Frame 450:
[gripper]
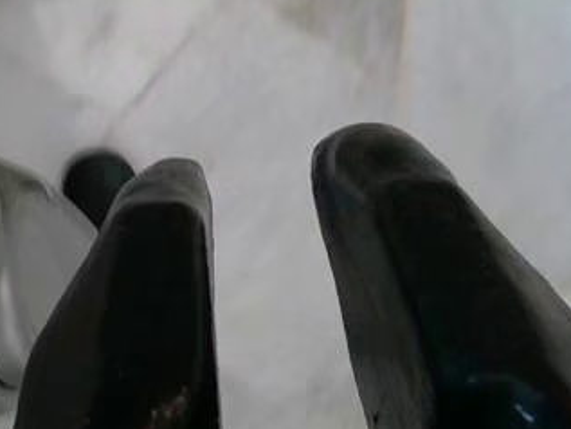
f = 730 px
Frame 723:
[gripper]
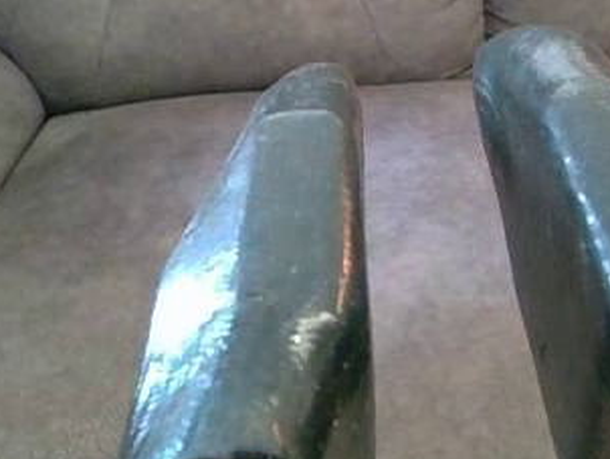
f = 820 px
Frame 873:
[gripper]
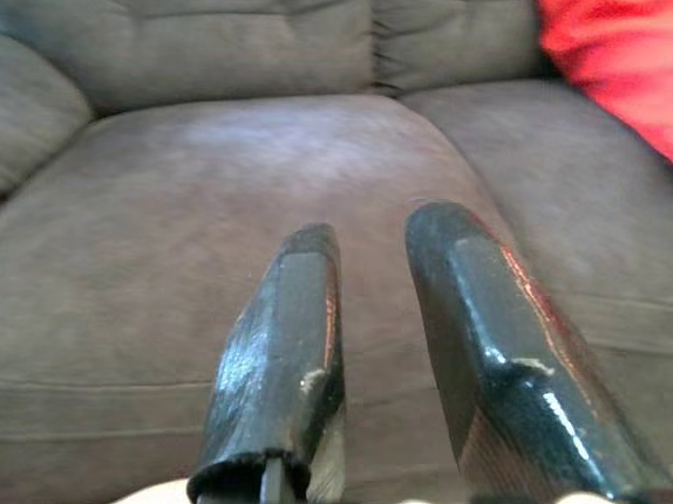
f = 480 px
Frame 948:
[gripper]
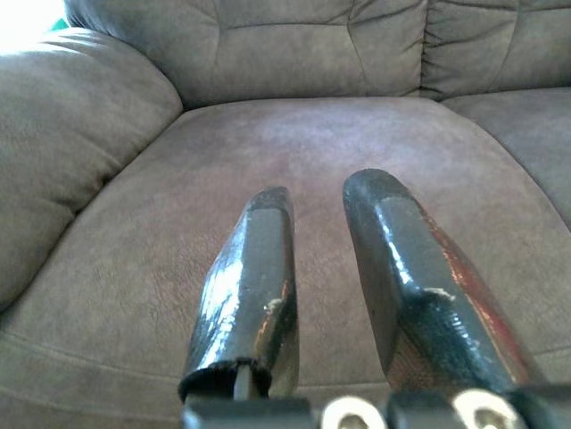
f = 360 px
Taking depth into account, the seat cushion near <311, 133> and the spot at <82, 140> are 26.0cm apart.
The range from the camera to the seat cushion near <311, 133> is 44.4cm.
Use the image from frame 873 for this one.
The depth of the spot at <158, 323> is 33.6cm.
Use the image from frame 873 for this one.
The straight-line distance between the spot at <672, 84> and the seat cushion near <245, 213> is 44.3cm.
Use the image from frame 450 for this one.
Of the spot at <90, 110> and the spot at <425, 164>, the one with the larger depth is the spot at <90, 110>.
